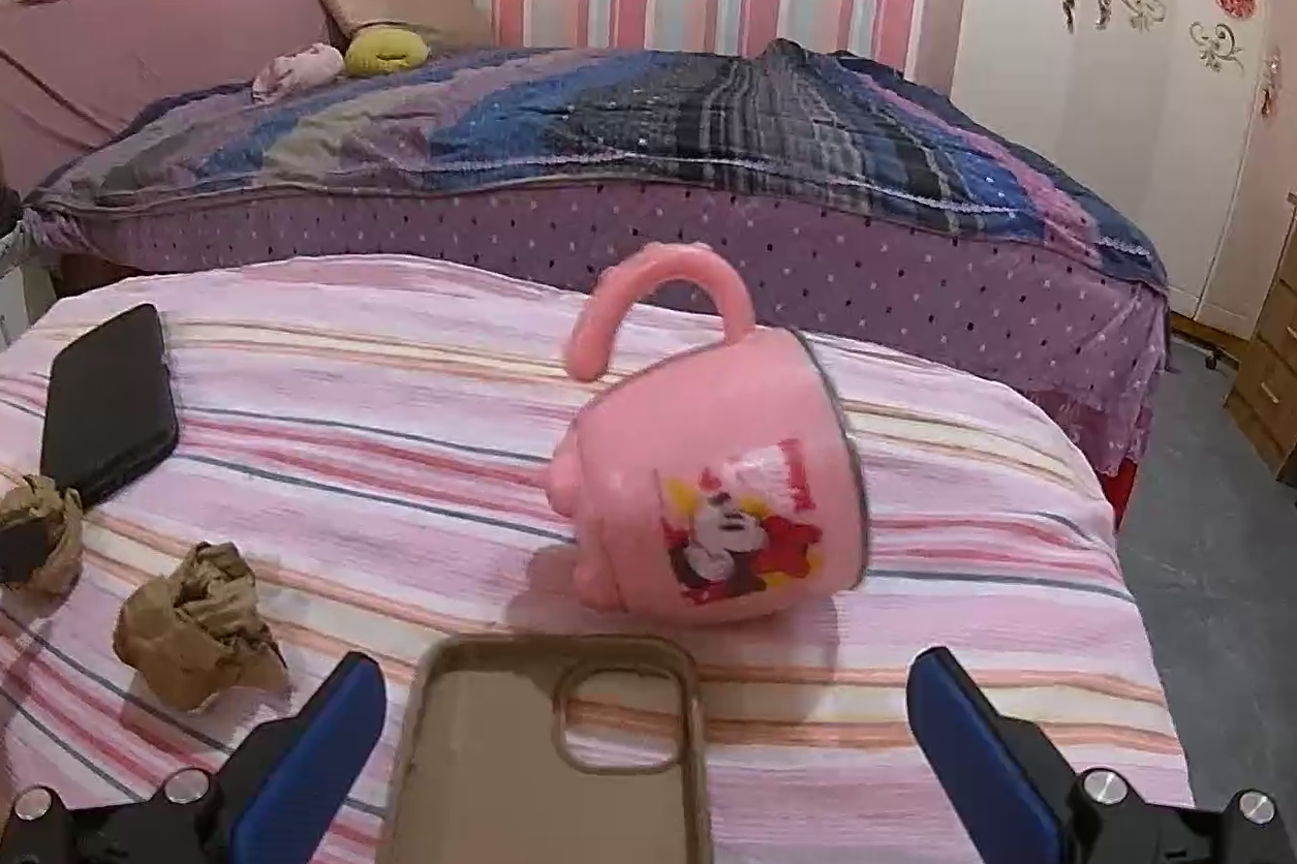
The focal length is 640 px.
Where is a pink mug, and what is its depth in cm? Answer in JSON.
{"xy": [712, 485], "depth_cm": 14.5}
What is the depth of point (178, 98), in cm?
113.5
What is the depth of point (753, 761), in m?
0.148
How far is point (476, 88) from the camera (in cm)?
93.5
